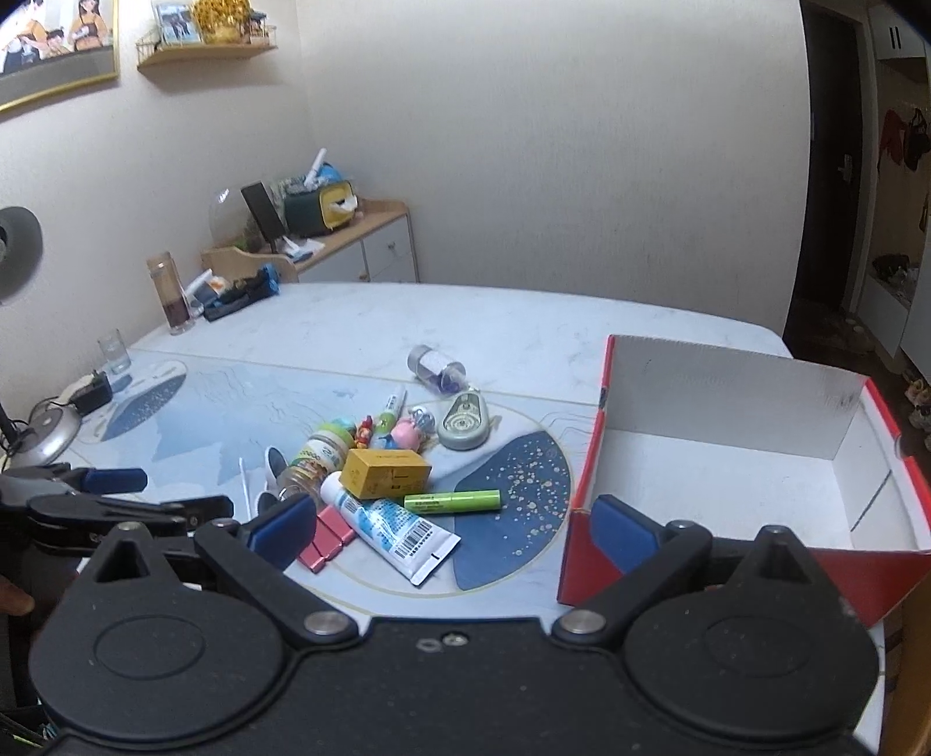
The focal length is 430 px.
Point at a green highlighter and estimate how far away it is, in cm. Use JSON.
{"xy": [452, 500], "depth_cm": 35.3}
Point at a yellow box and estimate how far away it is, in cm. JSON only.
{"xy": [386, 471], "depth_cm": 33.9}
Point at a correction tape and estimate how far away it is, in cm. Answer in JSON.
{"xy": [464, 422], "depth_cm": 43.7}
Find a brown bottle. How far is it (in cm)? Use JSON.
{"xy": [171, 299], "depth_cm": 76.0}
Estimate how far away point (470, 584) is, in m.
0.302
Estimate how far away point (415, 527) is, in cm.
33.2
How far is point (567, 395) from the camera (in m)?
0.481
